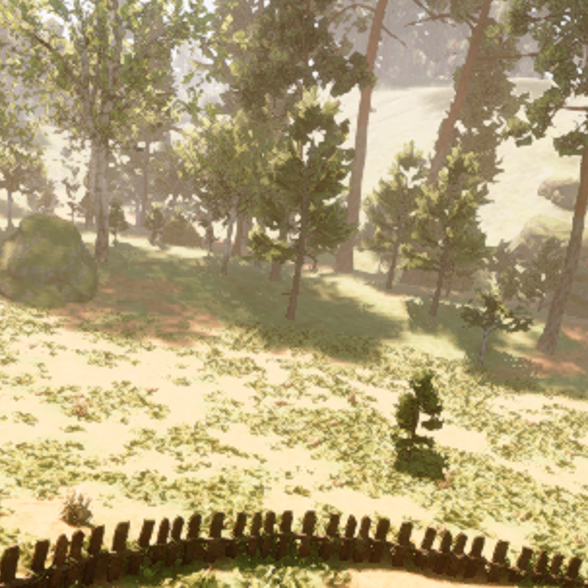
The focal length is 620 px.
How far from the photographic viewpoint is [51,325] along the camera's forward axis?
32.9 m

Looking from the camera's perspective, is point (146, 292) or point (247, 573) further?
point (146, 292)

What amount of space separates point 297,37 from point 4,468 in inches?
1270

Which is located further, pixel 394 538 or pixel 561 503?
pixel 561 503

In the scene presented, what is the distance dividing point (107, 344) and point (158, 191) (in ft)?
152

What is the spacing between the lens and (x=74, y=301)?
39175mm

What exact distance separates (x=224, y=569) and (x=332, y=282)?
37.5 metres

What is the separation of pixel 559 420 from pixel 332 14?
1872 inches

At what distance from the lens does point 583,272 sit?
2212 inches

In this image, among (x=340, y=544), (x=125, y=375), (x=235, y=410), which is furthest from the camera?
(x=125, y=375)

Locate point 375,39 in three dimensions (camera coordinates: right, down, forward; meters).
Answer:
(7.43, -22.84, 60.36)

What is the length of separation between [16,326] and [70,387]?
7.92 meters

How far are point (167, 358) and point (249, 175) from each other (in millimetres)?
15396

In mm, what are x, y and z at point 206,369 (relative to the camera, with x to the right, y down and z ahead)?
(-4329, 3881, 30362)

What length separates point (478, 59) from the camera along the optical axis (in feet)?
190

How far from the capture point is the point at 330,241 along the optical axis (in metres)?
41.7

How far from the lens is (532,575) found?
49.8 feet

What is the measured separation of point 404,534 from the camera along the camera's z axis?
49.9 feet

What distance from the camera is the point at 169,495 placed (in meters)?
16.5

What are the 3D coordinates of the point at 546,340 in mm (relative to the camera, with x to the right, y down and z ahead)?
(17010, 3374, 42039)

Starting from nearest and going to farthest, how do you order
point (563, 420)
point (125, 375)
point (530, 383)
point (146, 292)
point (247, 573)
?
point (247, 573) < point (125, 375) < point (563, 420) < point (530, 383) < point (146, 292)

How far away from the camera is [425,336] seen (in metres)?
41.3

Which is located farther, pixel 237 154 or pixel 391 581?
pixel 237 154
